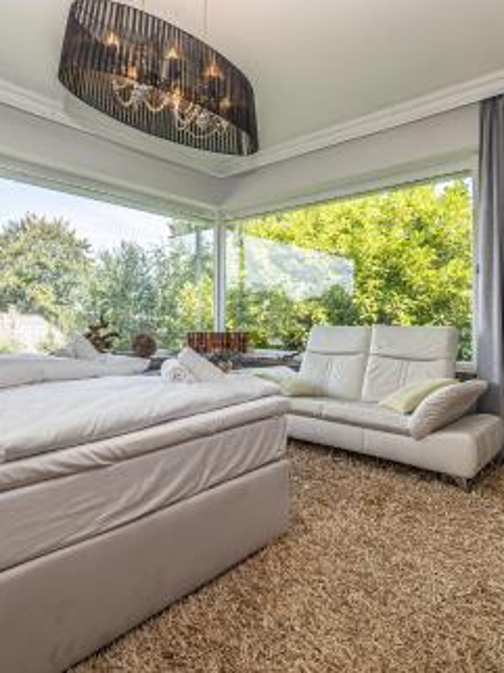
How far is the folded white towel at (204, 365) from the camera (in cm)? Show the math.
Edges: (182, 348), (223, 378)
Actual size: about 24.7 cm
Size in pixels = sqrt((223 - 182)^2 + (378 - 348)^2) = 51 px
Focal length: about 470 px
Depth = focal length * actual size / size in pixels = 470 * 24.7 / 51 = 227.6 cm
